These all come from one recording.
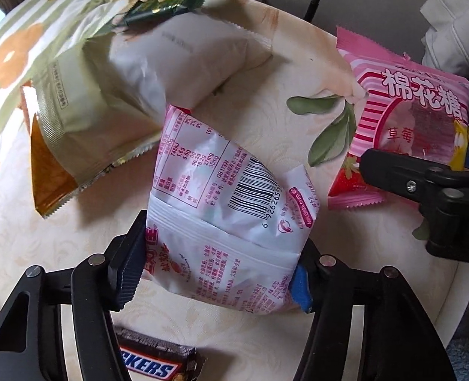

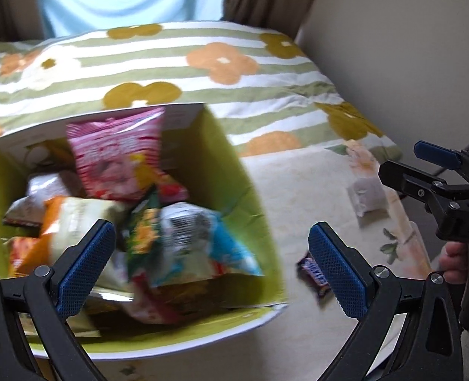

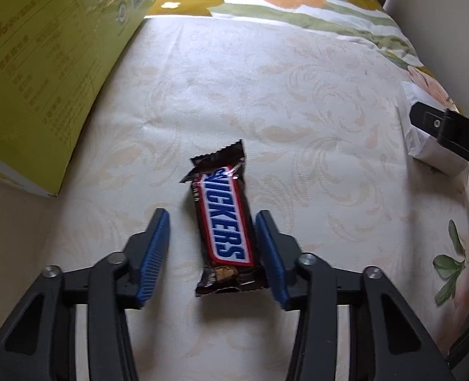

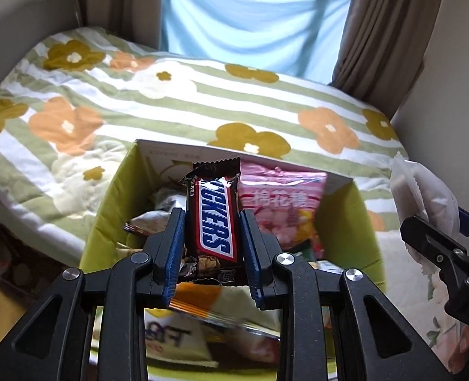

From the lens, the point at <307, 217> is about 0.26 m away.
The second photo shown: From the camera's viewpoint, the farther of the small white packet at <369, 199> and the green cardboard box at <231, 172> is the small white packet.
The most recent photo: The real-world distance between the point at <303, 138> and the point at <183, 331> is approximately 0.83 m.
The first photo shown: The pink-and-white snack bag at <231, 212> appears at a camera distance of 0.09 m.
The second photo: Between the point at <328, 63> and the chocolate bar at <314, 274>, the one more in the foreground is the chocolate bar at <314, 274>.
